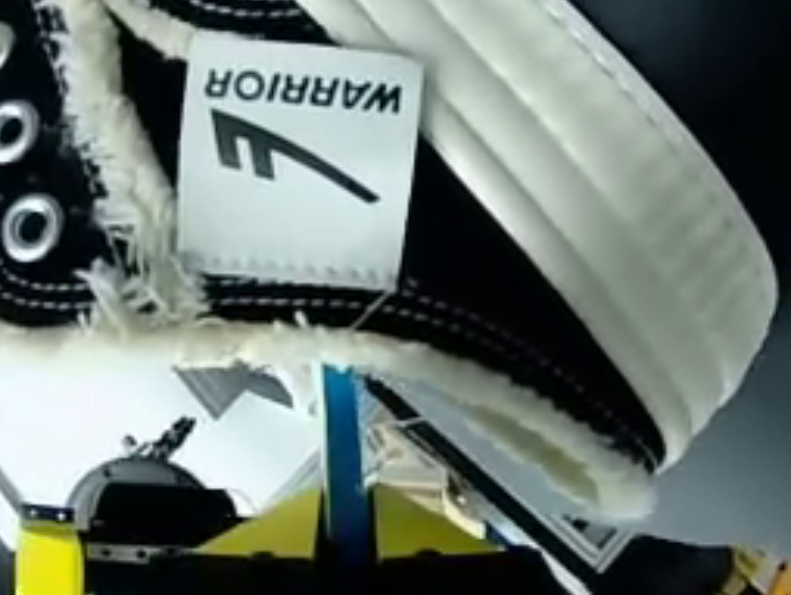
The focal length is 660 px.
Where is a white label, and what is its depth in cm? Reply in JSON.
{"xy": [297, 129], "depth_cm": 9.4}
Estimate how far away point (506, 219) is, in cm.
9.6
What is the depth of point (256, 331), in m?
0.095
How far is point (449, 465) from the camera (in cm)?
137.1
